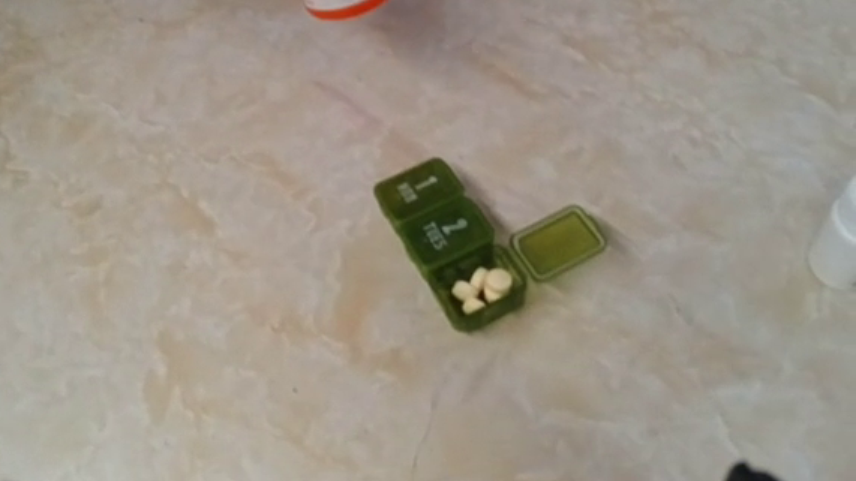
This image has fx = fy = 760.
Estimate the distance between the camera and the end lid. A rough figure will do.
It's roughly 35cm from the lens.
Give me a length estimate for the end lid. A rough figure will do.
Estimated 4cm.
